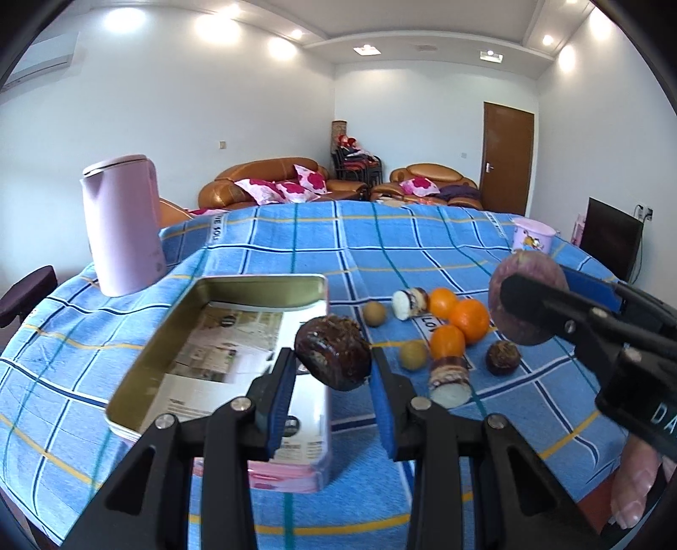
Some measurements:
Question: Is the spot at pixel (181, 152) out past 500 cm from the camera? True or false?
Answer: False.

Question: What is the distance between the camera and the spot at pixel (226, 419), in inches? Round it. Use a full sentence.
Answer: In this image, the depth of the spot at pixel (226, 419) is roughly 3 in.

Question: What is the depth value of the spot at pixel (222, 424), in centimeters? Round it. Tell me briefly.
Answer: The depth of the spot at pixel (222, 424) is 7 cm.

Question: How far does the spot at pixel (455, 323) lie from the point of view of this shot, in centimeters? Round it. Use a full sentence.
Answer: In camera coordinates, the spot at pixel (455, 323) has a depth of 23 cm.

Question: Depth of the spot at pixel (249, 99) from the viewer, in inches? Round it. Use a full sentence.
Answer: The distance between the lens and the spot at pixel (249, 99) is 93 in.

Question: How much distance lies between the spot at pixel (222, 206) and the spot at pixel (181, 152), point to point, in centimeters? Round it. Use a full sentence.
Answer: The real-world distance between the spot at pixel (222, 206) and the spot at pixel (181, 152) is approximately 73 cm.

